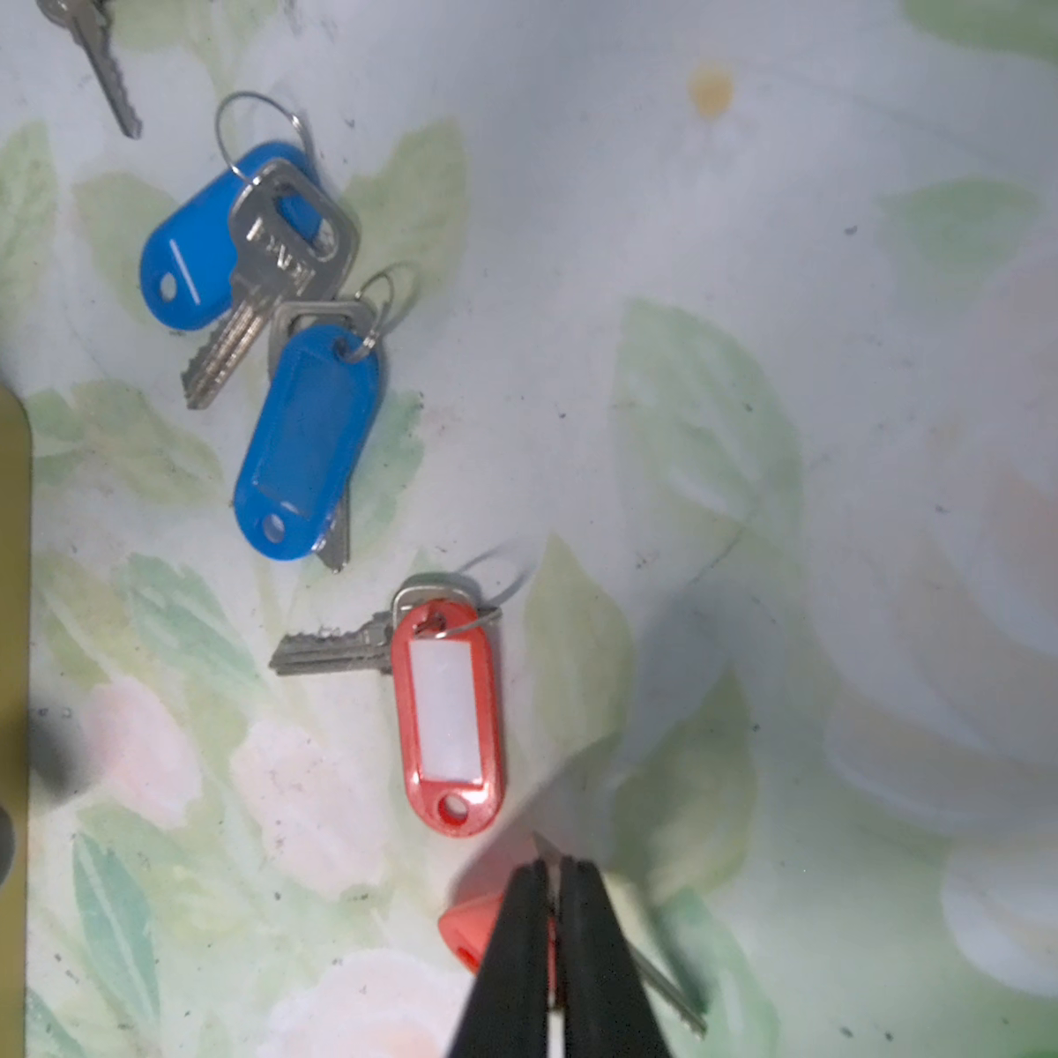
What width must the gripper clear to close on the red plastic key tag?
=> 22 mm
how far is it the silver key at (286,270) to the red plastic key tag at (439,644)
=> 79 mm
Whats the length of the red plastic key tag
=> 49 mm
